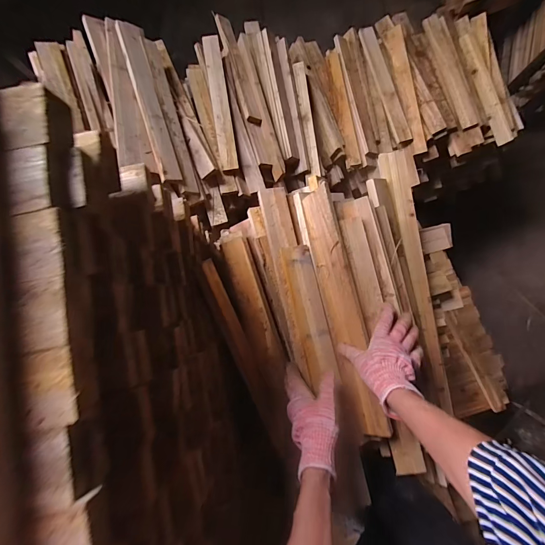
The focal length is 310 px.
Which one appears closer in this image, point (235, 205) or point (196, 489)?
point (196, 489)

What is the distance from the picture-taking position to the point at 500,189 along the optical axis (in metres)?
1.82

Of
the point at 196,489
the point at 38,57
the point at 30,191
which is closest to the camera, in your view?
the point at 30,191

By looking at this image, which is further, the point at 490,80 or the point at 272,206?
the point at 490,80

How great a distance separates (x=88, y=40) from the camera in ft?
2.90

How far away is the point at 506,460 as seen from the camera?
26.7 centimetres

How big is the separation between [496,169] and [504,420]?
4.709 feet

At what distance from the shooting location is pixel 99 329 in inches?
10.27

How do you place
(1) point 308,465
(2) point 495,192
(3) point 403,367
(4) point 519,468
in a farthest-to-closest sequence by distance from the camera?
(2) point 495,192 > (3) point 403,367 > (1) point 308,465 > (4) point 519,468

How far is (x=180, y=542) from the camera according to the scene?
0.30 metres

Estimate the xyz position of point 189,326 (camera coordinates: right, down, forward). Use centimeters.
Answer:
(-12.5, 8.1, 46.3)

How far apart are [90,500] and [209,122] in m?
1.03

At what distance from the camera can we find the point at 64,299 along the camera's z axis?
0.22 meters

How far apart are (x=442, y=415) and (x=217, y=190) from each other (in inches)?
32.44

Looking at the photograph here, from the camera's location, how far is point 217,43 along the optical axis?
41.16 inches

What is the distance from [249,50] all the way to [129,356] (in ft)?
3.97

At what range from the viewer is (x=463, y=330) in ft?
4.89

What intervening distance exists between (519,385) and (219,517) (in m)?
2.08

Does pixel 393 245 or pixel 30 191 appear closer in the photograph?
pixel 30 191

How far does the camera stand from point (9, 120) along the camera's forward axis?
238 millimetres

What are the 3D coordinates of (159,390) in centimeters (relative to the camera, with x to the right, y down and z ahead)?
(-12.1, 12.7, 33.2)

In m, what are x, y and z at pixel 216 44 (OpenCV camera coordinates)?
(-0.190, -0.775, 1.046)

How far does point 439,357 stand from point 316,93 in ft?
3.24
